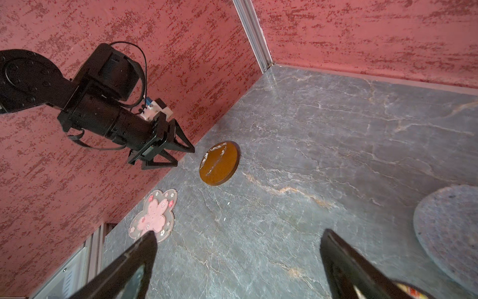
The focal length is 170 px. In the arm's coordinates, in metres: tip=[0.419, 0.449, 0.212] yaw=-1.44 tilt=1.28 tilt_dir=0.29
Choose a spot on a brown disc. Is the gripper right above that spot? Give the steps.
Brown disc: at (219, 162)
Where the gripper would land: (306, 284)
Gap right in the picture ≈ -0.133 m
Gap up in the picture ≈ 0.224 m
Picture right, in the arm's axes = (cos(yaw), sin(yaw)) = (cos(-1.44), sin(-1.44)) = (0.130, -0.991)
Picture up, in the arm's axes = (-sin(yaw), cos(yaw)) = (0.991, 0.130)
Move = gap right × picture right + gap up × picture up = -0.133 × (0.130, -0.991) + 0.224 × (0.991, 0.130) = (0.205, 0.161) m
Goal = tip + move = (0.419, 0.449) + (0.205, 0.161) = (0.624, 0.610) m
Length of the move = √(0.205² + 0.161²) = 0.261 m
Lined up (within 0.02 m)? 0.261 ≥ 0.02, so no
